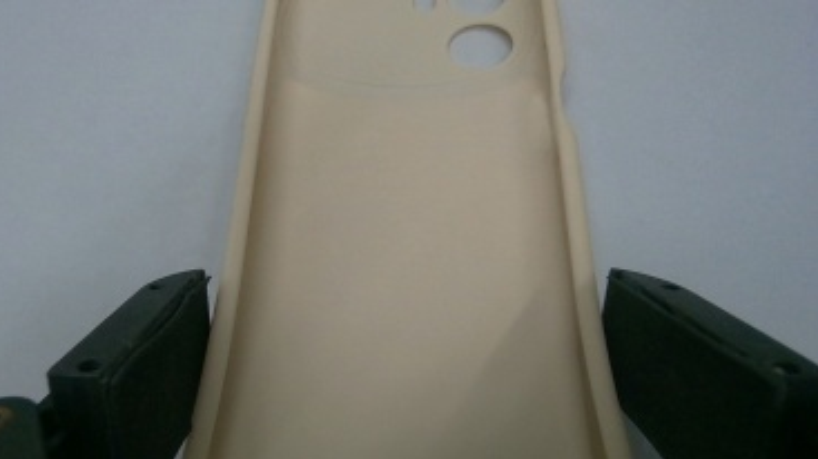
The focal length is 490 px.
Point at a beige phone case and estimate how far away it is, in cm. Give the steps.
Position in the image: (409, 415)
Endpoints: (226, 267), (591, 267)
Span in pixels = 591 - 226 = 365 px
Physical span: about 7.2 cm
Depth = focal length * physical span / span in pixels = 490 * 7.2 / 365 = 9.7 cm
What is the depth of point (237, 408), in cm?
9.0
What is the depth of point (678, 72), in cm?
13.1
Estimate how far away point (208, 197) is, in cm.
12.6
